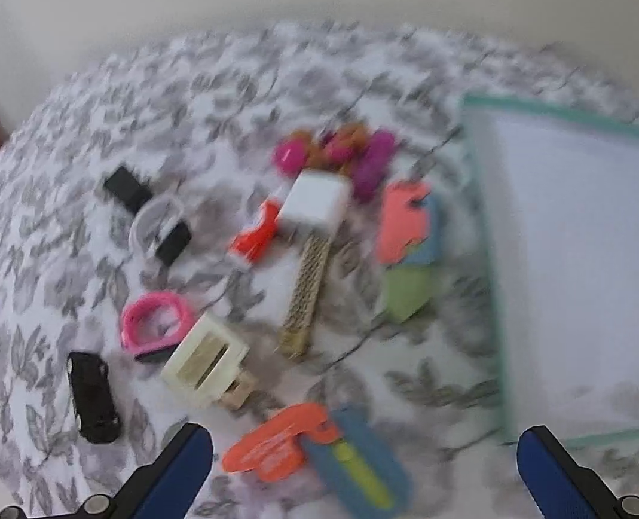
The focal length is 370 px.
**depth of the surface at 280,333
Answer in centimeters.**
approximately 23.8 cm

**depth of the surface at 508,388
Answer in centimeters.**
approximately 19.2 cm

**depth of the surface at 538,317
Answer in centimeters.**
approximately 21.0 cm

**depth of the surface at 498,64
Answer in centimeters.**
approximately 36.8 cm

**depth of the surface at 461,36
Answer in centimeters.**
approximately 41.2 cm

**depth of the surface at 632,235
Answer in centimeters.**
approximately 22.8 cm

**The surface at 419,230 — depth, in centimeters?**
approximately 23.9 cm

